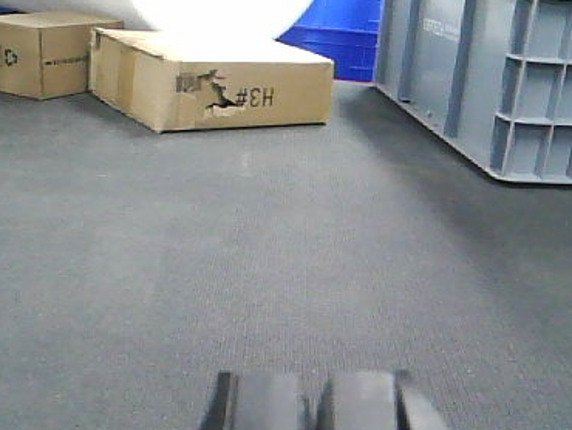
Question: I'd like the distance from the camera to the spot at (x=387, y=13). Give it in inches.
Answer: 48

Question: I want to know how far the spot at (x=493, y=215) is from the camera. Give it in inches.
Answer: 28

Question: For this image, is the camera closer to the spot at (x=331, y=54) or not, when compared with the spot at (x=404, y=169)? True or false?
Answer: False.

